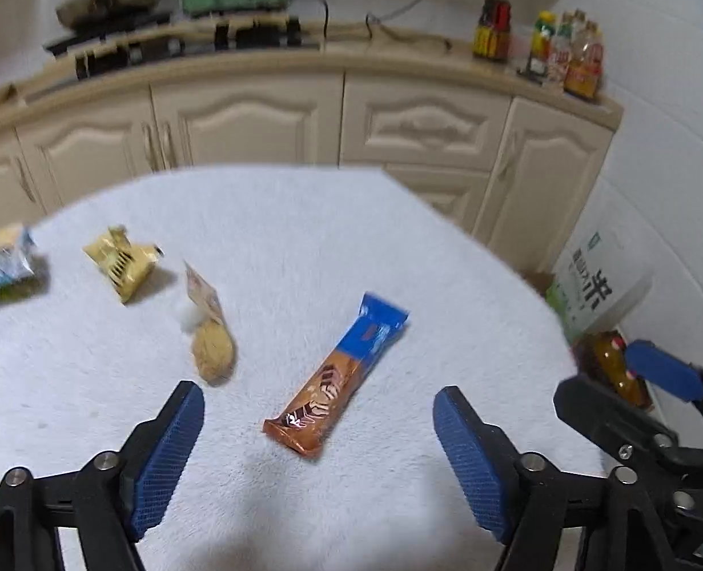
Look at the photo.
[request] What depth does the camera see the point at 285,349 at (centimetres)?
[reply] Approximately 22.1 cm.
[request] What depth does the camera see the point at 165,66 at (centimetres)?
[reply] Approximately 61.5 cm.
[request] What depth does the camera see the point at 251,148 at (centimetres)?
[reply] Approximately 80.6 cm.
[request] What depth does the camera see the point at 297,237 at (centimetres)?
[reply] Approximately 29.9 cm.
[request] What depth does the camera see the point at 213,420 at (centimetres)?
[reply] Approximately 18.3 cm.
